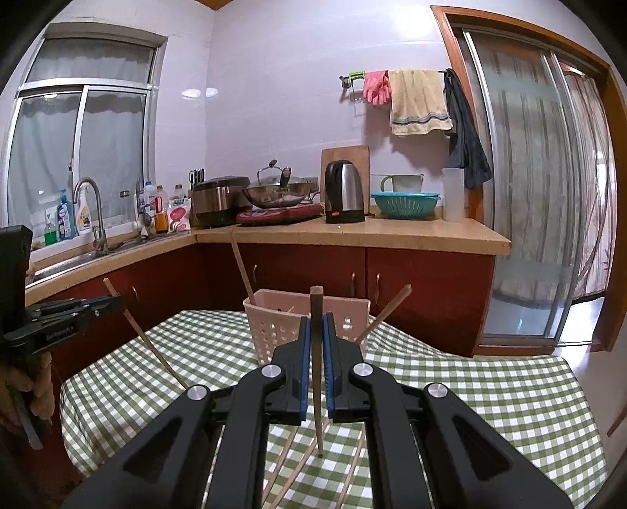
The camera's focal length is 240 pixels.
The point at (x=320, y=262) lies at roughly 74 cm from the camera.
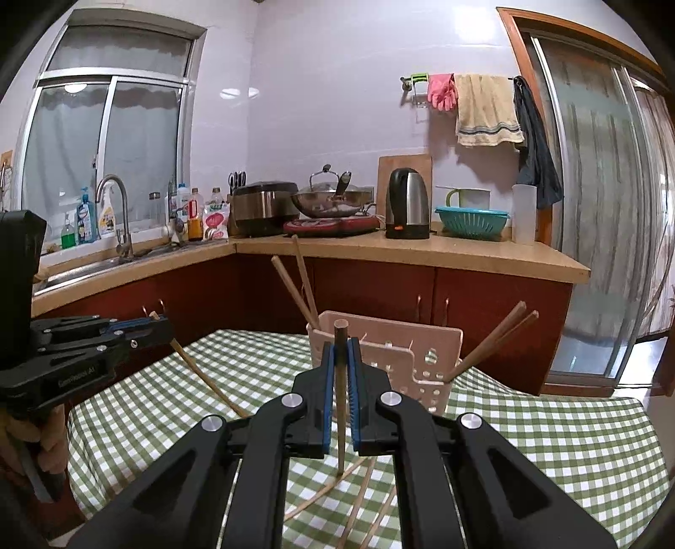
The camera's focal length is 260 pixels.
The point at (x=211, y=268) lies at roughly 86 cm from the camera.
